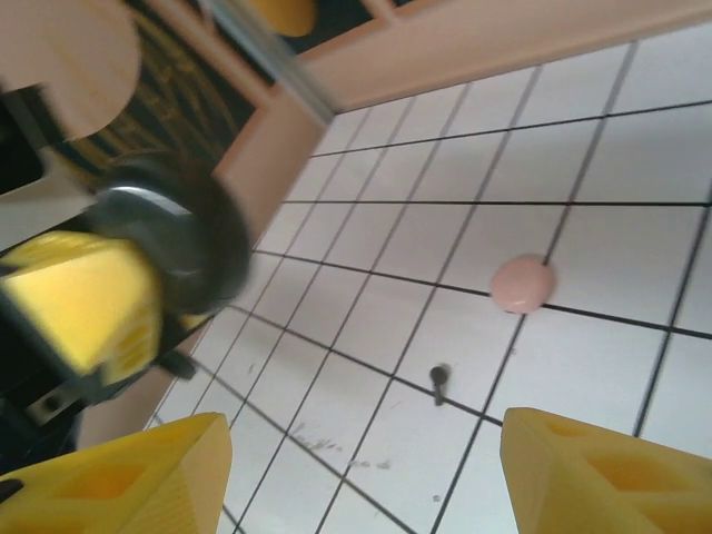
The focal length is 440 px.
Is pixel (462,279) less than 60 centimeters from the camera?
Yes

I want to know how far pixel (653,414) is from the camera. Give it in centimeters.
26.7 centimeters

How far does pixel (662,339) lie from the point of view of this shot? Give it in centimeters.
28.5 centimeters

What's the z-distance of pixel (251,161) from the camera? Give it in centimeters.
79.9 centimeters

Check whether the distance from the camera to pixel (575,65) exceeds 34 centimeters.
Yes

